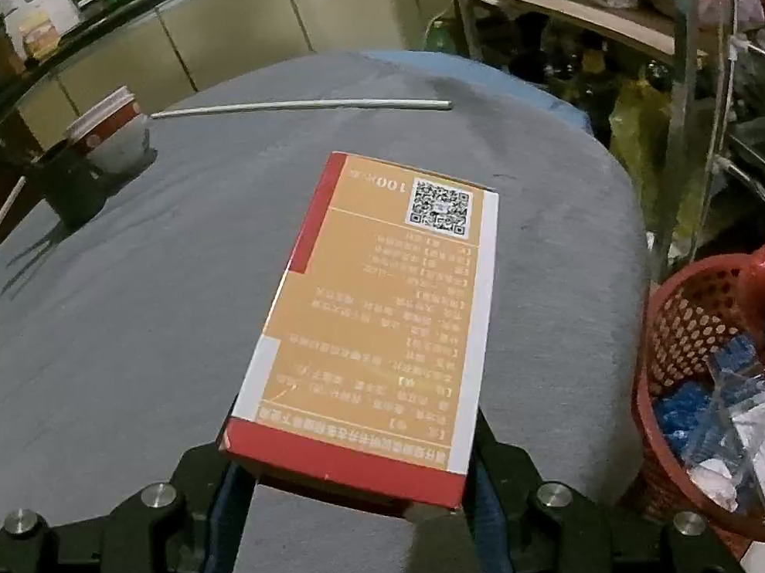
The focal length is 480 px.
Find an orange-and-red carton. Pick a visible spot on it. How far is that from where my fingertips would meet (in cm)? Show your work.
Where the fingertips would meet: pixel (348, 409), depth: about 13.1 cm
Orange-and-red carton: pixel (378, 326), depth: about 9.1 cm
Ahead = object depth - fingertip depth = 9.1 - 13.1 = -4.0 cm
Right of the fingertips: about 0.6 cm
Down from the fingertips: about -2.7 cm
Straight-line distance = sqrt(ahead^2 + right^2 + down^2) = sqrt((-4.0)^2 + 0.6^2 + (-2.7)^2) = 4.9 cm
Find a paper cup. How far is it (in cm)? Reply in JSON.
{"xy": [109, 130], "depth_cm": 52.6}
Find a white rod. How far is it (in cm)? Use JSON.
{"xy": [377, 103], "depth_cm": 49.4}
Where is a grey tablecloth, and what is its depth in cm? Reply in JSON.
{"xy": [134, 310], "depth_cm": 37.8}
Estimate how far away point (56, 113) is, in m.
1.290
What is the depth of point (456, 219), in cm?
10.8
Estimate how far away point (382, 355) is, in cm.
8.9
